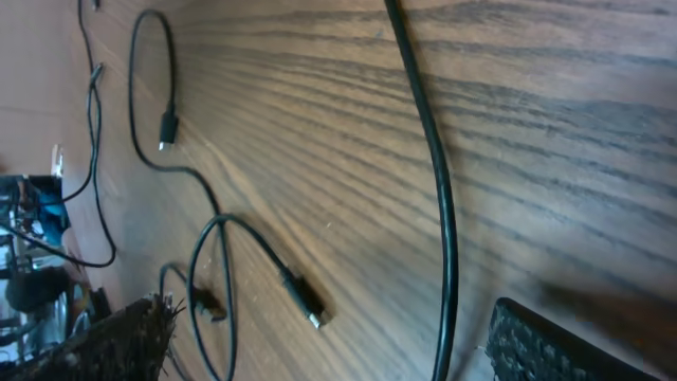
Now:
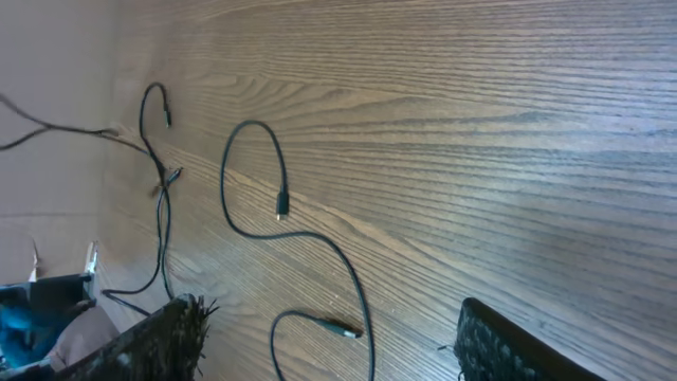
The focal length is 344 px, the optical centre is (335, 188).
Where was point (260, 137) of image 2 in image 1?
[158, 34]
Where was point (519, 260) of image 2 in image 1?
[403, 282]
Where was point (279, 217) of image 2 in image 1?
[165, 147]
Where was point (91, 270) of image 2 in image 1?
[58, 173]
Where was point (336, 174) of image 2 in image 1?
[218, 95]
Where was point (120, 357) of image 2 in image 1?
on the gripper
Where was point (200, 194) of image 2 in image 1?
[118, 104]
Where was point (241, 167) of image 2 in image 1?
[144, 74]
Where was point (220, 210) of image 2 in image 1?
[129, 127]
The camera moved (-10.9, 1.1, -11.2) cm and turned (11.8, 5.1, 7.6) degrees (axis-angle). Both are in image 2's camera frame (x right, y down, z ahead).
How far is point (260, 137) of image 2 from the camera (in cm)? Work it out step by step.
Match in image 1: (158, 34)
Lens distortion: small
Corrected for the turn = (158, 34) rotated by (-11.8, -5.1, -7.6) degrees = (116, 133)
Disparity in x = 116 - 260 = -144 px
Pixels from centre = 116 - 335 = -219 px
Depth = (focal length * move right - pixels from centre * move ahead) / disparity = (344 * (-10.9) - (-219) * (-11.2)) / (-144) = (-3749.6 - 2452.8) / (-144) = -6202.4 / (-144) = 43.1 cm
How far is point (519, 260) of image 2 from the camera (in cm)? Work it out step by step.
Match in image 1: (403, 282)
Lens distortion: small
Corrected for the turn = (403, 282) rotated by (-11.8, -5.1, -7.6) degrees = (393, 353)
Disparity in x = 393 - 519 = -126 px
Pixels from centre = 393 - 335 = 58 px
Depth = (focal length * move right - pixels from centre * move ahead) / disparity = (344 * (-10.9) - 58 * (-11.2)) / (-126) = (-3749.6 - (-649.6)) / (-126) = -3100 / (-126) = 24.6 cm
